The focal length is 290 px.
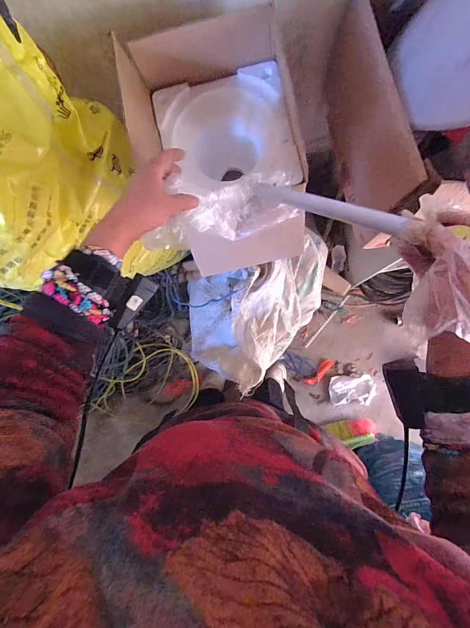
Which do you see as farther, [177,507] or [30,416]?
[30,416]

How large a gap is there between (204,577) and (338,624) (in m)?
0.066

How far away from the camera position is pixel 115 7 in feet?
1.494

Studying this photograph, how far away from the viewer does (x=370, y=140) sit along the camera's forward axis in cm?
50.5

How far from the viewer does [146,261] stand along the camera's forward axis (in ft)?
2.178

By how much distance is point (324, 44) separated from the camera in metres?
0.570

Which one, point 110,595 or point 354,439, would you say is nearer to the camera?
point 110,595

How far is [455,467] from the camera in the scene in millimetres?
279

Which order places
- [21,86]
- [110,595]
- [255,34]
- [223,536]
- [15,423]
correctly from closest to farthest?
[110,595]
[223,536]
[15,423]
[21,86]
[255,34]

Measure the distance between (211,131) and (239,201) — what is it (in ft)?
0.660

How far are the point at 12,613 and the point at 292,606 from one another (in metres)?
0.123

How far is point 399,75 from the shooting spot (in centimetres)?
45.9

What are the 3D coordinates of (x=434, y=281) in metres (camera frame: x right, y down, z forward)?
(0.190, -0.031, 0.276)

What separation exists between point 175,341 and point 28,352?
2.695 feet

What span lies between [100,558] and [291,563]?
0.100 meters

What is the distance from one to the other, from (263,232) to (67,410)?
1.285 ft

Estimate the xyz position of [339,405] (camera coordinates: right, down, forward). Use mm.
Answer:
(424, 372, 1180)

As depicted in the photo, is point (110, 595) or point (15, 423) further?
point (15, 423)

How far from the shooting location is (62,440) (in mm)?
245

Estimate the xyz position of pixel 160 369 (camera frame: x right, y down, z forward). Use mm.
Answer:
(-305, 226, 1179)

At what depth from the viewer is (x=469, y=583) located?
0.530ft

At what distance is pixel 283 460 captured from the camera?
9.96 inches

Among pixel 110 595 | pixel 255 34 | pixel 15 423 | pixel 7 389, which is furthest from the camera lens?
pixel 255 34
